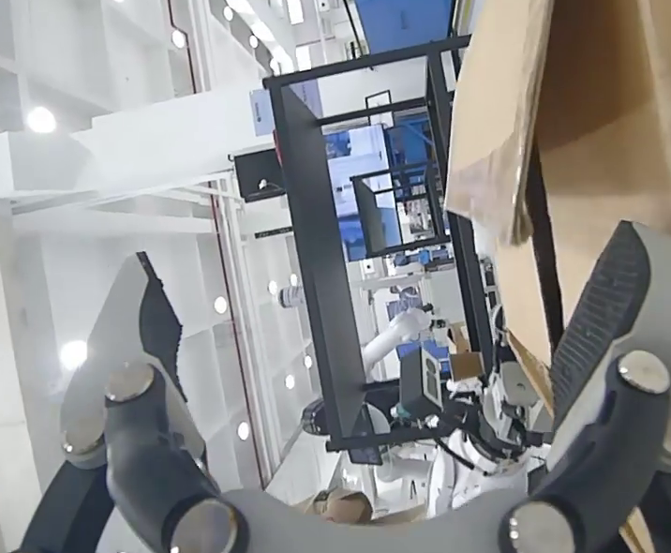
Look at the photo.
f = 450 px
(1) Where along the depth axis is the spot at pixel (580,480), counting from the camera? In centimeters, please. Round it.
Solution: The photo places the spot at pixel (580,480) at a depth of 6 centimetres.
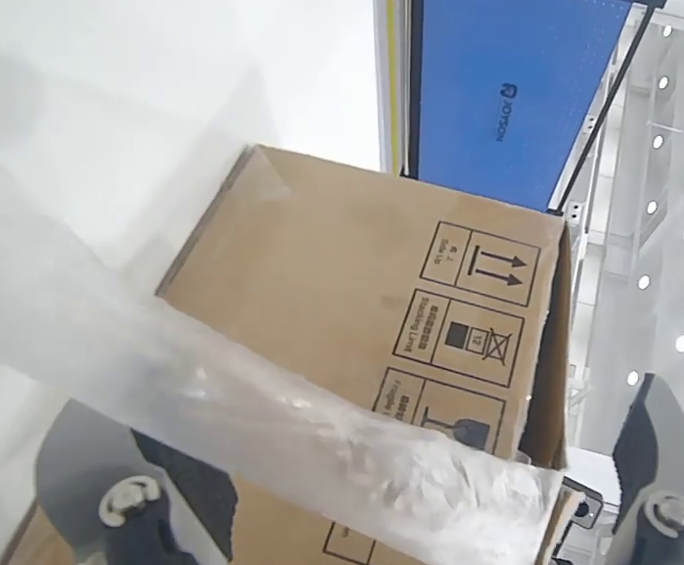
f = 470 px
(2) Where along the depth axis is the spot at pixel (242,117), counting from the camera? In centimeters, please. Round it.
Solution: The photo places the spot at pixel (242,117) at a depth of 25 centimetres.
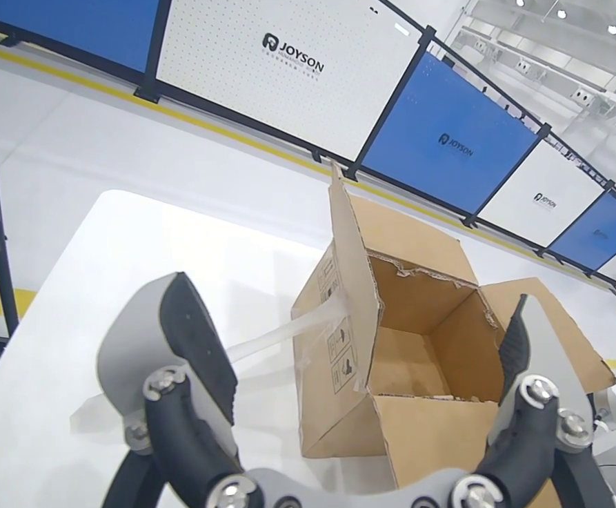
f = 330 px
(3) Where along the depth axis is the spot at pixel (174,150), counting from the camera? In centimeters, please. Round it.
Solution: The photo places the spot at pixel (174,150) at a depth of 199 centimetres.
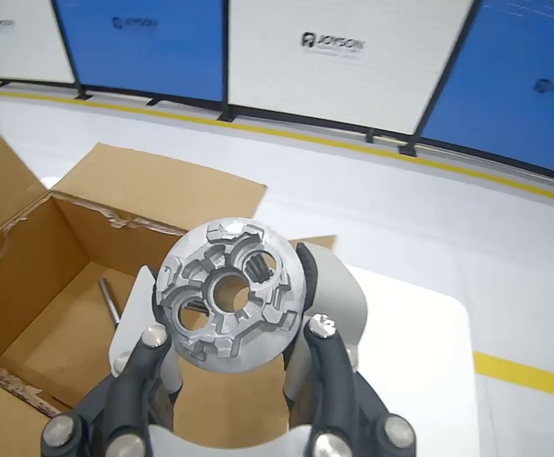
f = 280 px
(4) Where along the depth axis is the spot at pixel (93,113), counting from the camera? In centimeters, please. Round it.
Solution: The photo places the spot at pixel (93,113) at a depth of 230 centimetres.
